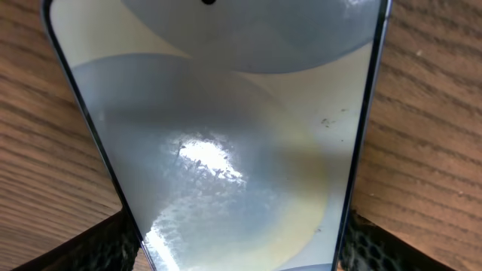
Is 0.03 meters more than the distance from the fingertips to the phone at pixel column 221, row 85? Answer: Nope
